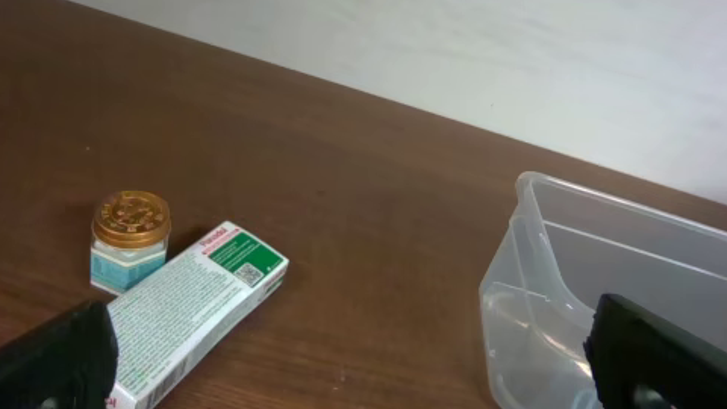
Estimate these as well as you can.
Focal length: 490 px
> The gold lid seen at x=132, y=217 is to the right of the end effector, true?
No.
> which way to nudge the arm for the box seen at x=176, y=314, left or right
Left.
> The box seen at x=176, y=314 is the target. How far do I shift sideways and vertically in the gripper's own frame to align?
9.1 cm left, 11.2 cm down.
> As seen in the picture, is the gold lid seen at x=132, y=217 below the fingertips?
No.
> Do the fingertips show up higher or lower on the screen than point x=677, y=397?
Higher.
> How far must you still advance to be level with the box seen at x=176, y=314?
Around 11.5 cm.
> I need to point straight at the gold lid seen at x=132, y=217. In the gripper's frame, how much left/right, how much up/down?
12.2 cm left, 7.8 cm down.
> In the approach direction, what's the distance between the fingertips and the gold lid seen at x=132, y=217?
Around 15.1 cm.
